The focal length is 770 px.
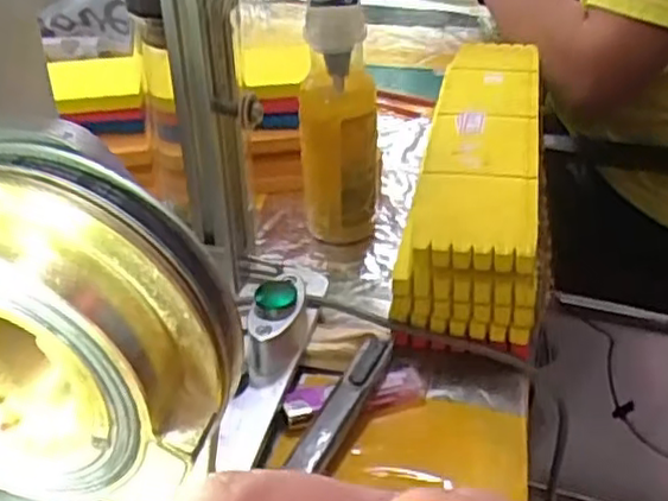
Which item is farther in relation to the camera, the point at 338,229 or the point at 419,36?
the point at 419,36

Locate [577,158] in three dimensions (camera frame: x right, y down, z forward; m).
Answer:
(0.319, -0.121, 1.002)

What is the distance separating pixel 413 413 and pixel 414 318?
6.0 centimetres

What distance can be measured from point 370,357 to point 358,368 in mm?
10

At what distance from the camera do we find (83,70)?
0.647 m

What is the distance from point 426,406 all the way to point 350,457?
0.189 feet

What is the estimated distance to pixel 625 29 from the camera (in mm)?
798

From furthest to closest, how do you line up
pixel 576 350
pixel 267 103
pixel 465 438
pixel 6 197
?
pixel 576 350
pixel 267 103
pixel 465 438
pixel 6 197

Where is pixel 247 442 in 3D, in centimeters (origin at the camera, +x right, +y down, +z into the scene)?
(-4.6, 10.3, 41.9)

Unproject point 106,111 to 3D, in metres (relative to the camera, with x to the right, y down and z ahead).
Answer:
(-0.174, -0.107, 0.586)

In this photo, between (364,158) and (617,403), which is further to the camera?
(617,403)

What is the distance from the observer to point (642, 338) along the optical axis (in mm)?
1263

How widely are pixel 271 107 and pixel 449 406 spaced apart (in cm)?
29.6

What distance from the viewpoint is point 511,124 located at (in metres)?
0.569

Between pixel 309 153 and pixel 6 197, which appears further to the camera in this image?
pixel 309 153

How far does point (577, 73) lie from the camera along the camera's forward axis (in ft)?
2.709

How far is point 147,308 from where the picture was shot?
228 mm

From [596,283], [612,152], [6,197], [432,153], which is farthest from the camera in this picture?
[596,283]

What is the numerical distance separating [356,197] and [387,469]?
8.79 inches

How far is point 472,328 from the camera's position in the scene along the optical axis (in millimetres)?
453

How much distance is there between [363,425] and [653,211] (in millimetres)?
781

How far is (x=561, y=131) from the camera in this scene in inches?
38.98

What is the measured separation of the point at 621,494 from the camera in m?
1.342
